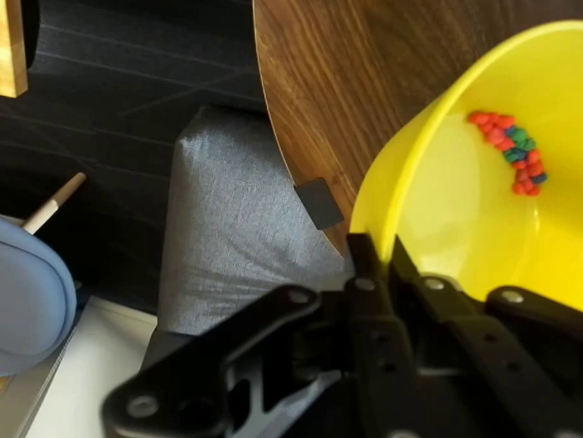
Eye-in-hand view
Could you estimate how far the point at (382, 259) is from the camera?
About 15.0 cm.

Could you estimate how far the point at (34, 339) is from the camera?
About 161.3 cm.

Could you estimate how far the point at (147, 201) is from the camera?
About 166.5 cm.

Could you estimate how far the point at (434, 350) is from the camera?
About 11.8 cm.

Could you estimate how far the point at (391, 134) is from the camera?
About 38.7 cm.

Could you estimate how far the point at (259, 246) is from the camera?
About 123.9 cm.

